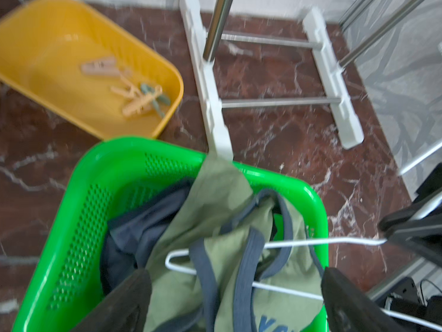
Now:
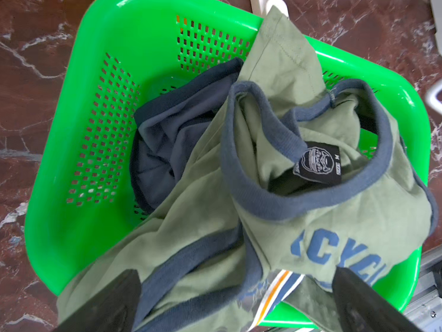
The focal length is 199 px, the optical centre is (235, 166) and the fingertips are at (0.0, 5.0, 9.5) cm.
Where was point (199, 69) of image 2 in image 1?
[161, 179]
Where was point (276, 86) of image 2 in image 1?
[216, 196]
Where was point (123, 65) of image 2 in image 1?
[101, 186]
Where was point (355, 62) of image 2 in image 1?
[272, 175]
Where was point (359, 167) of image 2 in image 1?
[267, 261]
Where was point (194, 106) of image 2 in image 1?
[156, 213]
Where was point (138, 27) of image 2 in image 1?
[115, 163]
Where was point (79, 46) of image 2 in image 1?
[71, 188]
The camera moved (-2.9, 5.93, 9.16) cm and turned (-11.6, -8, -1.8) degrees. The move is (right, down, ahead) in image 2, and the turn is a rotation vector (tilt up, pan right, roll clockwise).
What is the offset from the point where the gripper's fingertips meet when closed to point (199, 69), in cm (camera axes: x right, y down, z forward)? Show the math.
Match in image 1: (161, 179)
Lens distortion: small, but non-square pixels can throw off triangulation
Depth by eye ≈ 25.4 cm
Right of the camera ≈ -4.6 cm
Down from the camera ≈ -11.5 cm
From the fingertips = (right, down, depth) − fingertips = (-4.6, -11.5, 25.4) − (0.0, 5.0, 9.5) = (-4.6, -16.5, 15.9) cm
Would the fingertips close on that exact spot? no
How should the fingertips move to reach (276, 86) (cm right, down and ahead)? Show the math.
Match in image 1: (216, 196)
Lens distortion: small, but non-square pixels can throw off triangulation
Depth by eye ≈ 20.5 cm
Right of the camera ≈ 4.2 cm
Down from the camera ≈ -7.7 cm
From the fingertips = (right, down, depth) − fingertips = (4.2, -7.7, 20.5) − (0.0, 5.0, 9.5) = (4.2, -12.7, 11.0) cm
Would the fingertips close on that exact spot? no
